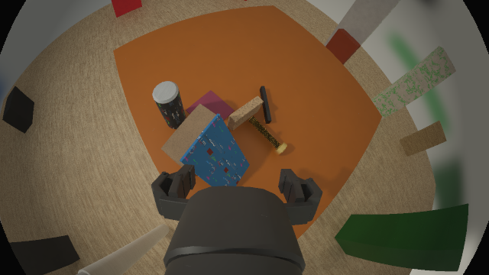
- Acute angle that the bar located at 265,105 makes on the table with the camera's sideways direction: 83°
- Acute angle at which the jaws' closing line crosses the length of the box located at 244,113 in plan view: 45°
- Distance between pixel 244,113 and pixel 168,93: 17.8 centimeters
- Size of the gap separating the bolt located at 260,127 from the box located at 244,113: 0.7 centimeters
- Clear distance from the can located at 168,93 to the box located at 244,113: 10.7 centimeters
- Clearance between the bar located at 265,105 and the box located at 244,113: 1.8 centimeters
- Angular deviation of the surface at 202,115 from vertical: 90°
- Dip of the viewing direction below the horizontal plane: 67°
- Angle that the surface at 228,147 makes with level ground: 55°
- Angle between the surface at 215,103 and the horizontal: 0°
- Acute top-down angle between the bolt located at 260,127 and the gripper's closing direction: 43°
